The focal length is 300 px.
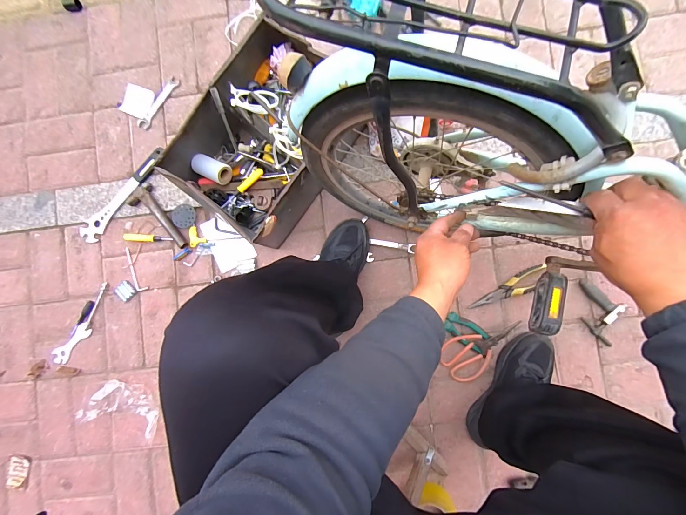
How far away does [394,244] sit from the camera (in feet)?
2.410

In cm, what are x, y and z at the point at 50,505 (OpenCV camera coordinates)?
(-72.5, 61.6, 74.1)

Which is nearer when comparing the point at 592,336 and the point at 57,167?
the point at 592,336

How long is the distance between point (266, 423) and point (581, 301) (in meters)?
0.764

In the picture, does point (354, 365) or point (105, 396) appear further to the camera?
point (105, 396)

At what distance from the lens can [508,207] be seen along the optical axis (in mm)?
411

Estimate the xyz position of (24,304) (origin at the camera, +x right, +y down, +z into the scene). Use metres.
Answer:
(-0.831, 0.123, 0.779)

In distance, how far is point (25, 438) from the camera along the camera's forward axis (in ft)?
2.490

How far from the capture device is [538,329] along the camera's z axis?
45.2 cm

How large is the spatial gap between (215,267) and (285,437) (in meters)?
0.613

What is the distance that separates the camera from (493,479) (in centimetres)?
68.1

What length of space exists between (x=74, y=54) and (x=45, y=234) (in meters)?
0.463

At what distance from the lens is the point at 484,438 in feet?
2.078

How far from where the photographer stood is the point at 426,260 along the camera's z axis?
0.411 metres

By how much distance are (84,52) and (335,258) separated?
2.726 feet

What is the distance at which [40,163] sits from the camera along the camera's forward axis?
76.4 centimetres

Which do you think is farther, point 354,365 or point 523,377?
point 523,377

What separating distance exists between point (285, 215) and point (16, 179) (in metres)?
0.725

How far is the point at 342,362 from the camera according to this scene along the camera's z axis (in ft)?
0.956

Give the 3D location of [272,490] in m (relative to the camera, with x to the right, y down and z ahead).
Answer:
(-0.046, 0.153, 0.196)

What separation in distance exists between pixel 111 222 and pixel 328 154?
25.31 inches

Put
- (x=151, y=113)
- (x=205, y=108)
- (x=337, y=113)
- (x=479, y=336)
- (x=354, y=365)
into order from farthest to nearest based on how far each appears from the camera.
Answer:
(x=151, y=113), (x=479, y=336), (x=205, y=108), (x=337, y=113), (x=354, y=365)

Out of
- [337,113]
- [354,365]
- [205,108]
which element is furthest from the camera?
[205,108]
